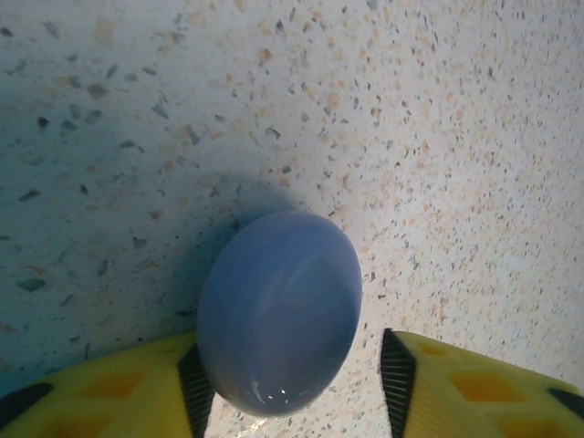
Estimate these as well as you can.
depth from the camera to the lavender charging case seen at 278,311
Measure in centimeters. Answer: approx. 7.2 centimetres
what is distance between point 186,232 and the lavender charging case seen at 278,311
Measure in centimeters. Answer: approx. 3.1 centimetres
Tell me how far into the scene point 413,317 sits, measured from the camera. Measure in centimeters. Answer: approx. 14.5 centimetres
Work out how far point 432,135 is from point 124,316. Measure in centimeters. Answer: approx. 11.8 centimetres
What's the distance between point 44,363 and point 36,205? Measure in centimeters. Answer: approx. 3.3 centimetres
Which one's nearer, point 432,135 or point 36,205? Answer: point 36,205
